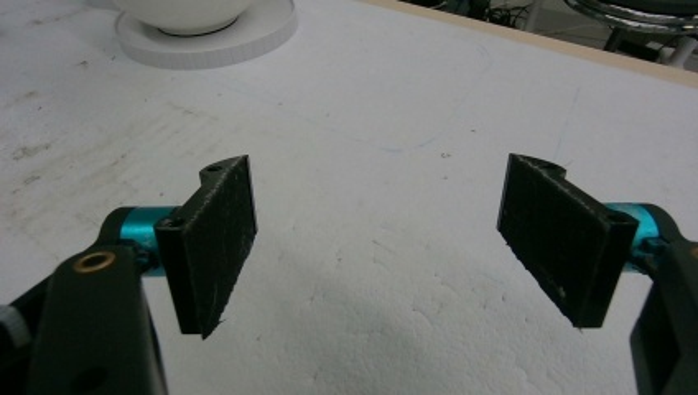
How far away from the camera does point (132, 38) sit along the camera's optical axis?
1.011 feet

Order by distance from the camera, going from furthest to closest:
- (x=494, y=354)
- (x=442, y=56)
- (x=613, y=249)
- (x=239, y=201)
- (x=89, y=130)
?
(x=442, y=56) > (x=89, y=130) > (x=494, y=354) > (x=239, y=201) > (x=613, y=249)

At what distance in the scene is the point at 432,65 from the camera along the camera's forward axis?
0.301 m

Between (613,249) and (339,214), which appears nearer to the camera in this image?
(613,249)

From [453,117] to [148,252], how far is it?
0.723ft

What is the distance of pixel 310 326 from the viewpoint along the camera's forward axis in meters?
0.155

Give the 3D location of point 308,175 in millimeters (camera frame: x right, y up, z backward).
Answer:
(-24, 13, -215)

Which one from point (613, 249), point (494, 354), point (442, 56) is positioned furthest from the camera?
point (442, 56)

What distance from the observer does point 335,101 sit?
26.6 cm

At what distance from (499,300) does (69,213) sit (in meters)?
0.228

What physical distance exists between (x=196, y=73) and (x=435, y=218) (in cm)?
22.9

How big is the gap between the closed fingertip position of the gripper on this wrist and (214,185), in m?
0.049

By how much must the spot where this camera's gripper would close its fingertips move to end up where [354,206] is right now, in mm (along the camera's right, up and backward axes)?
(-5, 1, -87)

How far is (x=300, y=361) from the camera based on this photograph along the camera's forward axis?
0.145 m

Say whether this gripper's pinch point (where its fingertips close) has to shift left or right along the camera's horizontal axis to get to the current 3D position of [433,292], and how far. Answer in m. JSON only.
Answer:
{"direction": "right", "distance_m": 0.030}

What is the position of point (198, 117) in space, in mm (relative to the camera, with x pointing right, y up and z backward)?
(-106, 56, -253)

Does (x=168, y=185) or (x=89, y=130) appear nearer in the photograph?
(x=168, y=185)

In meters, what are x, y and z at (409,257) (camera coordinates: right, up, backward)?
(0.030, -0.030, -0.177)

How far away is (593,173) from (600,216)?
17.0 centimetres

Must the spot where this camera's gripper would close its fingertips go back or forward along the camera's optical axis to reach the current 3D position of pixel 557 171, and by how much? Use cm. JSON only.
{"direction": "back", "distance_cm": 1.7}

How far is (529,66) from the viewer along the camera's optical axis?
298 mm

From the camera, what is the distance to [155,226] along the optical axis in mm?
73

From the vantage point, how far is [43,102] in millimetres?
265

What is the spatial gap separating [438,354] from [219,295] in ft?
0.327

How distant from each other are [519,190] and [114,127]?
0.847 feet

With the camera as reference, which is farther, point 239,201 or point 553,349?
point 553,349

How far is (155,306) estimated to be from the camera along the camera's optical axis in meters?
0.160
